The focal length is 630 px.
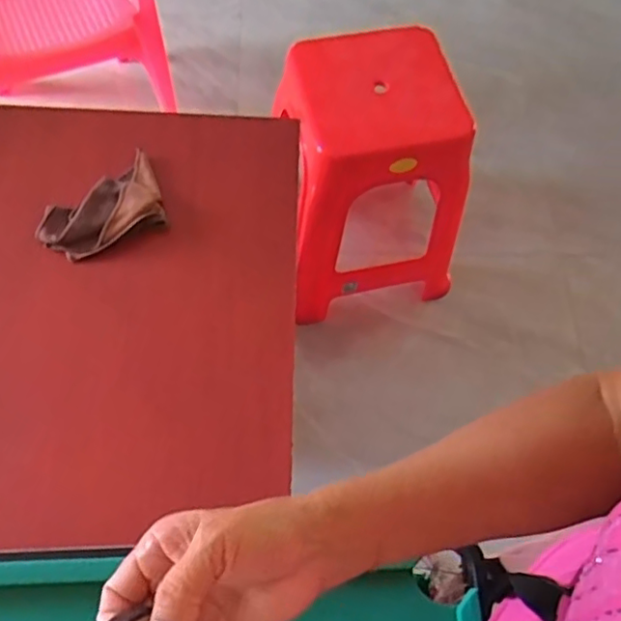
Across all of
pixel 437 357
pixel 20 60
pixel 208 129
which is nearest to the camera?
pixel 208 129

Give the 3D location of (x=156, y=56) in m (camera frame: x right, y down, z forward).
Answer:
(-0.358, -0.590, 1.509)

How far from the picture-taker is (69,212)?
87.5cm

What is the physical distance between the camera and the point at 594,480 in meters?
0.340

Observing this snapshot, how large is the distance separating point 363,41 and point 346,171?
0.257 meters

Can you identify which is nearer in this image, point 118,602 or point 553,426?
point 118,602

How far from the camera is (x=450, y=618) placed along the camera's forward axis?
563 mm

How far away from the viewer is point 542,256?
151.1 cm

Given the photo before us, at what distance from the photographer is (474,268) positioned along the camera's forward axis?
1.471m

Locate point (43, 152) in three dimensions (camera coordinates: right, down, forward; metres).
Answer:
(-0.388, -0.230, 0.930)

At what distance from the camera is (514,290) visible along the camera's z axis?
4.953 feet

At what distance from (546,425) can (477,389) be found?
114.6cm

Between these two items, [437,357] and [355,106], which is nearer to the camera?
[355,106]

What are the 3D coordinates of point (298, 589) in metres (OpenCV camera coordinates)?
(-0.006, 0.142, 0.313)

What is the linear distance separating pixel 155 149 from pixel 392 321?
2.334ft

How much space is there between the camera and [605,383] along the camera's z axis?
1.158 ft

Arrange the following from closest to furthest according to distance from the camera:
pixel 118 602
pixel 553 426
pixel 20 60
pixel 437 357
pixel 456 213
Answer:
pixel 118 602 → pixel 553 426 → pixel 456 213 → pixel 437 357 → pixel 20 60

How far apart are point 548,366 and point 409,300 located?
1.239 feet

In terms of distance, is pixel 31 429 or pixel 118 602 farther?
pixel 31 429

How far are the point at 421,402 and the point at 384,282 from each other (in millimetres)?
290

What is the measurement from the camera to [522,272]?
1522 millimetres

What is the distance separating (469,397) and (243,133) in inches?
32.05

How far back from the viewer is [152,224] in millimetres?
861
